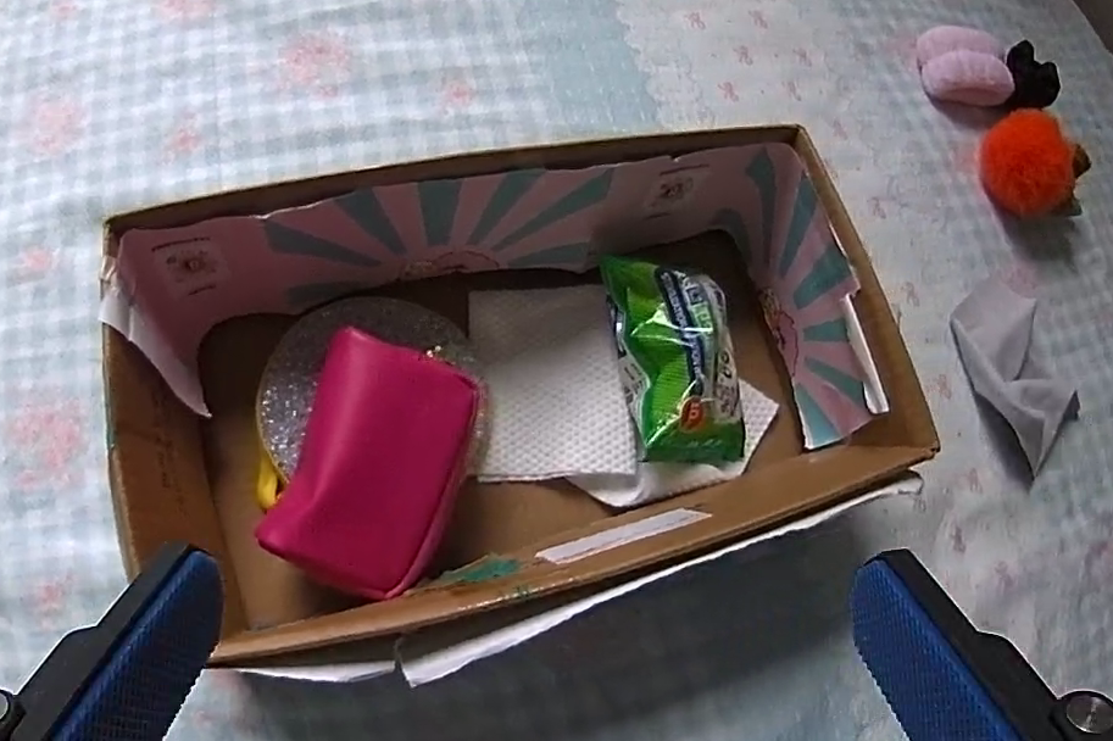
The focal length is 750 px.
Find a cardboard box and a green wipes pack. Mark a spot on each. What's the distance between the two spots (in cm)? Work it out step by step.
Cardboard box: pixel (846, 484), depth ≈ 27.4 cm
Green wipes pack: pixel (675, 362), depth ≈ 33.7 cm
Offset across the image ≈ 7.5 cm
Depth offset = 33.7 - 27.4 = 6.3 cm
Total distance = sqrt(offset across the image^2 + depth offset^2) = sqrt(7.5^2 + 6.3^2) = 9.8 cm
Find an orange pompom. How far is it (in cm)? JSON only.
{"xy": [1029, 163], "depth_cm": 41.9}
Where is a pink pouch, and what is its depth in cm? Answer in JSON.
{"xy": [377, 466], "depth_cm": 28.3}
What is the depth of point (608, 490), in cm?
35.4
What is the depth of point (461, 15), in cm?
44.0
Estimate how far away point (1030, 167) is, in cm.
41.9
